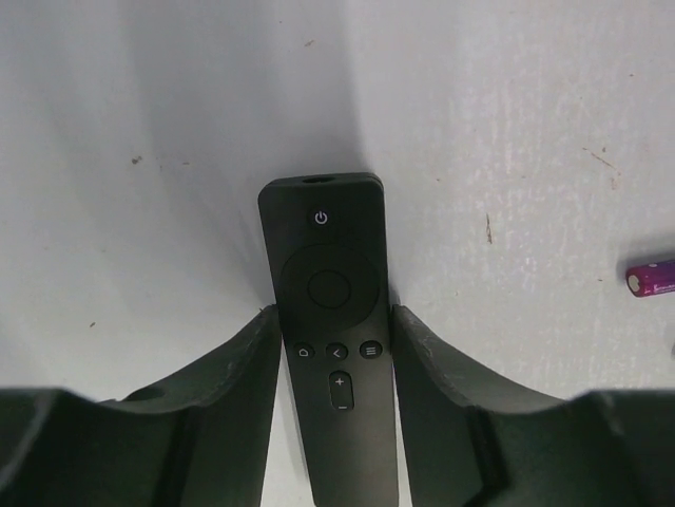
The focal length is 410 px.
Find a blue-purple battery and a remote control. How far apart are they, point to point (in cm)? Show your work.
Blue-purple battery: pixel (652, 278), depth: about 13.1 cm
Remote control: pixel (329, 317), depth: about 13.4 cm
Offset across the image: about 10.5 cm
Depth offset = 13.4 - 13.1 = 0.3 cm
Straight-line distance = sqrt(offset across the image^2 + depth offset^2) = sqrt(10.5^2 + 0.3^2) = 10.5 cm
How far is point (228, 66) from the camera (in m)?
0.116
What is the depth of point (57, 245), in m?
0.141
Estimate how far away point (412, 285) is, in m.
0.144
